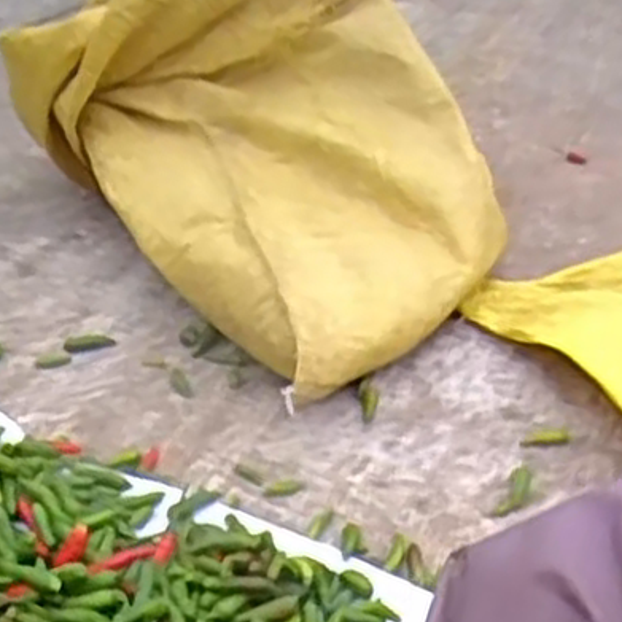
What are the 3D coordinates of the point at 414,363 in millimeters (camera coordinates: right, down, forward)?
(80, 41, 856)

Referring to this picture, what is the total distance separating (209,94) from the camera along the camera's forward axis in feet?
3.106

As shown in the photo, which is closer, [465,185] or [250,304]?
[250,304]

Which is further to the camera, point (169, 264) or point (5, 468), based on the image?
point (169, 264)

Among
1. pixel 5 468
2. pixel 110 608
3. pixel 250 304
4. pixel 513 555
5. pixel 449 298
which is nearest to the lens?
pixel 513 555

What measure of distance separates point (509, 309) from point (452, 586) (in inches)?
19.17

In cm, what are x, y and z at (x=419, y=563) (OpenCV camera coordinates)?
(6.6, 15.5, 68.3)

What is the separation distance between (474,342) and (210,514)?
288 mm

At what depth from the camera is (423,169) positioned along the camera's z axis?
0.906 meters

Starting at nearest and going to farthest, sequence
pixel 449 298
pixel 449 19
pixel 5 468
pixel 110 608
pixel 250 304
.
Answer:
pixel 110 608
pixel 5 468
pixel 250 304
pixel 449 298
pixel 449 19

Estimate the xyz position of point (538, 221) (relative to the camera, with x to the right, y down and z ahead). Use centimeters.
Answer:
(21.8, -8.6, 104.9)

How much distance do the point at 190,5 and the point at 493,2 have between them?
2.284 ft

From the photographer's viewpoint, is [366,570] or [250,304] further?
[250,304]

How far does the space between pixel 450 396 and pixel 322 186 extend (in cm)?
21.2

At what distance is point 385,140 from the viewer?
92.4cm

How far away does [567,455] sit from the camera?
774 mm

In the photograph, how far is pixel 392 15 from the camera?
0.955 meters

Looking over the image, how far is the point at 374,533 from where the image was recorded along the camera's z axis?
0.707 m

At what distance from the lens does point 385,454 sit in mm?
764

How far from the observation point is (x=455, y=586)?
16.59 inches

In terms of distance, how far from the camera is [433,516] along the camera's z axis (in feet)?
2.367

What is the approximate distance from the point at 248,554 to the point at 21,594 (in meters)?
0.130
